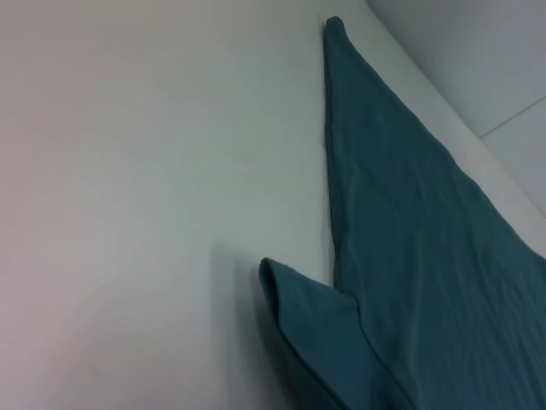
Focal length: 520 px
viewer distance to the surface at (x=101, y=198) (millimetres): 204
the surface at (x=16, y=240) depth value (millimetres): 170
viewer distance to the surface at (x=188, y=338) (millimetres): 197
